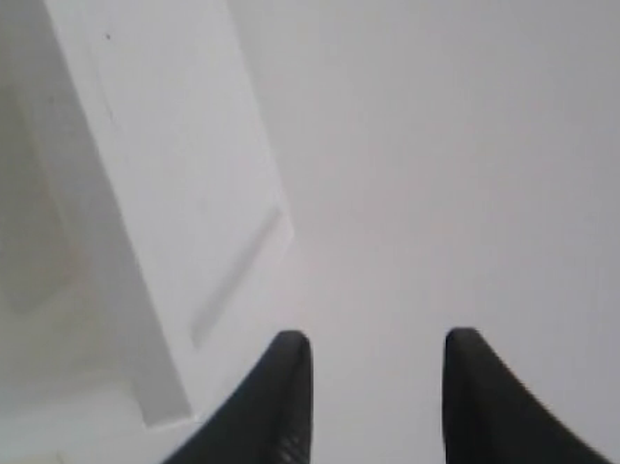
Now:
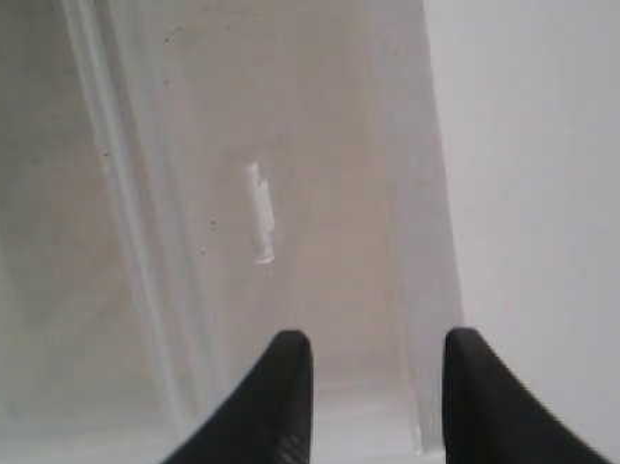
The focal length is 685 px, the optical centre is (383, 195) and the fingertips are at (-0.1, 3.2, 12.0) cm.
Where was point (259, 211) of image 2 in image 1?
out of view
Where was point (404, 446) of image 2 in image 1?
[132, 421]
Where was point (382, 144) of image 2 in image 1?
[53, 175]
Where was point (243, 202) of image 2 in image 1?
out of view
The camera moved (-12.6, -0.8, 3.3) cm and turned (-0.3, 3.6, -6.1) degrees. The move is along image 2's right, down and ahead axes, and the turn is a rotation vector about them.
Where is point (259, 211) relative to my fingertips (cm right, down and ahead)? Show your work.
Match in image 1: out of view, so can't triangulate
Depth ≈ 21.4 cm
Right of the camera = (x - centre x) × depth / focal length = (259 - 383) × 21.4 / 685 = -3.9 cm
Down from the camera = (y - centre y) × depth / focal length = (211 - 195) × 21.4 / 685 = 0.5 cm
From the fingertips = (right, down, depth) - fingertips = (-3.9, 0.5, 21.4) - (-0.1, 3.2, 12.0) = (-3.8, -2.7, 9.4) cm
Is that point where the fingertips would close? no
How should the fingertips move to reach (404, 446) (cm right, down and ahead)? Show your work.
Match in image 1: (132, 421)
Lens distortion: small
Without the rotation = (132, 421) rotated by (0.3, -3.6, 6.1) degrees = (59, 392)
Shift in x = 59 - 404 = -345 px
Pixels from centre = 59 - 383 = -324 px
Depth = (focal length × move right - pixels from centre × move ahead) / shift = (685 × (-12.6) - (-324) × 3.3) / (-345) = (-8631 - (-1069.2)) / (-345) = -7561.8 / (-345) = 21.9 cm
Right of the camera = (x - centre x) × depth / focal length = (404 - 383) × 21.9 / 685 = 0.7 cm
Down from the camera = (y - centre y) × depth / focal length = (446 - 195) × 21.9 / 685 = 8.0 cm
From the fingertips = (right, down, depth) - fingertips = (0.7, 8.0, 21.9) - (-0.1, 3.2, 12.0) = (0.8, 4.8, 9.9) cm
Is that point where the fingertips would close? no
